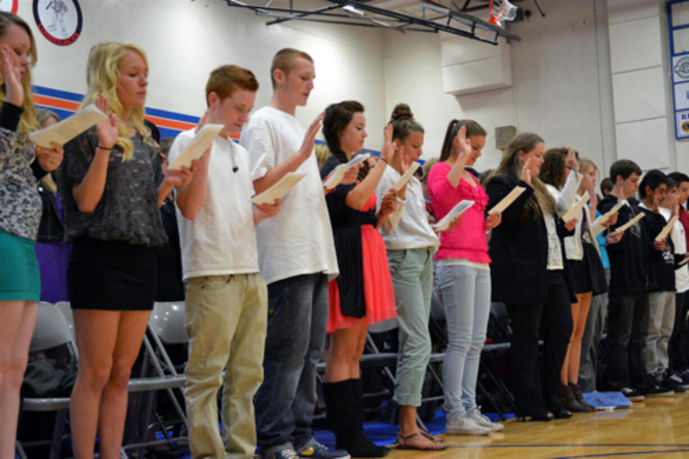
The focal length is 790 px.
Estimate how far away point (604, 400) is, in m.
4.844
